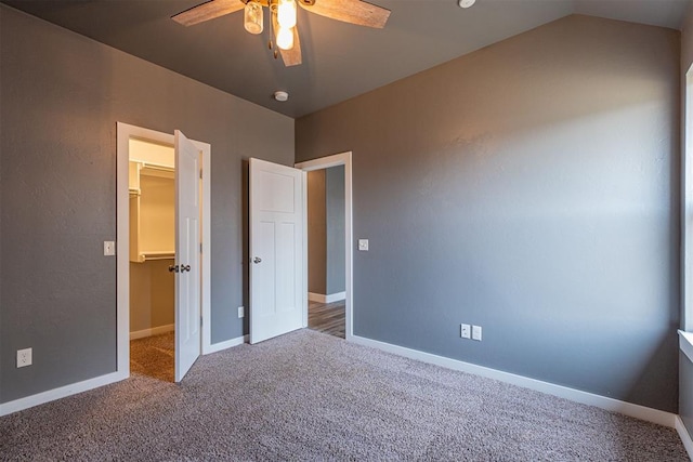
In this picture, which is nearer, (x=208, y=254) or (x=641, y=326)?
(x=641, y=326)

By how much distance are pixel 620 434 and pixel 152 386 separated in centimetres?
310

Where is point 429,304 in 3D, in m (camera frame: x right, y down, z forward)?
(0.75, 0.67, 2.98)

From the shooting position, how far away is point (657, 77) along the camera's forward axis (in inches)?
79.0

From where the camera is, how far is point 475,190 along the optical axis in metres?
2.70

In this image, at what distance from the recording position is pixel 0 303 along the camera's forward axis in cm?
209

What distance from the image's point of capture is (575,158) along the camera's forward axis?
225cm

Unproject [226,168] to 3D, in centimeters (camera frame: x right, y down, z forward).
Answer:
(-124, -65, 342)

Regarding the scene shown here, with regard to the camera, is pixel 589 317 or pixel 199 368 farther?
pixel 199 368

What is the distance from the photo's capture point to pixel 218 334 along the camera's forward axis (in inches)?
130

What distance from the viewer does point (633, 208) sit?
206cm

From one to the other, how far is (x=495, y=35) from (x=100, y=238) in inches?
133

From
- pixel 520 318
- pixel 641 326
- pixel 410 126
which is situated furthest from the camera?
pixel 410 126

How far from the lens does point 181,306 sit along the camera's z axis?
257 cm

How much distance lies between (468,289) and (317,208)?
353 cm

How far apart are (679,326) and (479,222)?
51.8 inches

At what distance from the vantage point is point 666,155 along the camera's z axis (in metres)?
1.98

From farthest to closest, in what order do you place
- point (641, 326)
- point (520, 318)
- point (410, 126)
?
point (410, 126)
point (520, 318)
point (641, 326)

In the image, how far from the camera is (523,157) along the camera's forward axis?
2469 mm

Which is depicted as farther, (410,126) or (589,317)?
(410,126)

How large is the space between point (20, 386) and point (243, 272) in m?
1.83

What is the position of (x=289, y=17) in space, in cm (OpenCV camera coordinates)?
(-26, -98, 151)

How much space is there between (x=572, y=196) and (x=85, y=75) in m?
3.63
